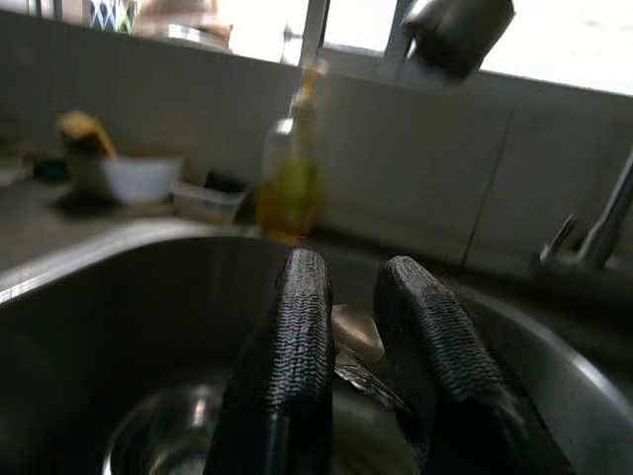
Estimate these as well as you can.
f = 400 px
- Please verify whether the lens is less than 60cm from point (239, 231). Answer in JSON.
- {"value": true}
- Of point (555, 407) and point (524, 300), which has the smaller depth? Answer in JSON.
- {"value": "point (555, 407)"}
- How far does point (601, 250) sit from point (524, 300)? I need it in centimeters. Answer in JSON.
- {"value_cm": 10.2}
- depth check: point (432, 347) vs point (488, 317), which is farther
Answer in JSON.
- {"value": "point (488, 317)"}
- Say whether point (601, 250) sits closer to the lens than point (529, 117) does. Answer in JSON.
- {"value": true}
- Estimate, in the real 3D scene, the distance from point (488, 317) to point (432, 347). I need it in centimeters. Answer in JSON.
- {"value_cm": 36.6}
